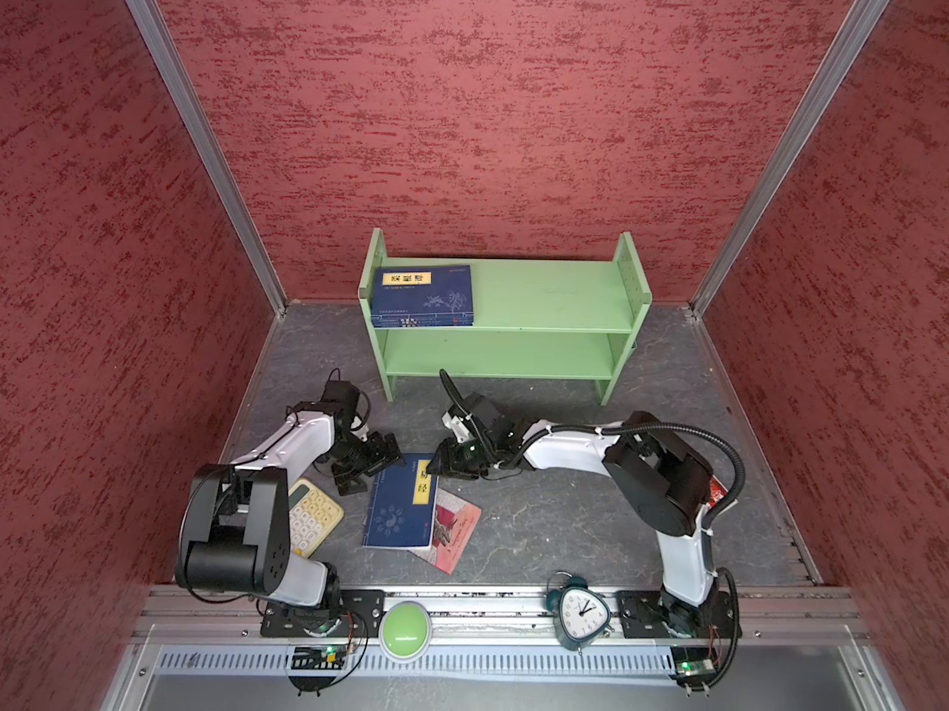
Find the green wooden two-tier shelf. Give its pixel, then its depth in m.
(530, 319), 0.820 m
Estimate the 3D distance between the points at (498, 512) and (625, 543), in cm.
24.8
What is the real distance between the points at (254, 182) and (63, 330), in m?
0.52
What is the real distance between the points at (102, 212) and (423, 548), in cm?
75.6
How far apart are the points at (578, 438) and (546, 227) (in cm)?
62.6
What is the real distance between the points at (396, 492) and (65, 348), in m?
0.57
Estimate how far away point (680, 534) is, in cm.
51.6
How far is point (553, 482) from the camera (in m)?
0.91
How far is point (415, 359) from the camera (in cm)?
94.6
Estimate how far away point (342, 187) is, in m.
0.99
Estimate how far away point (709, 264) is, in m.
1.17
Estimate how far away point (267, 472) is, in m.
0.47
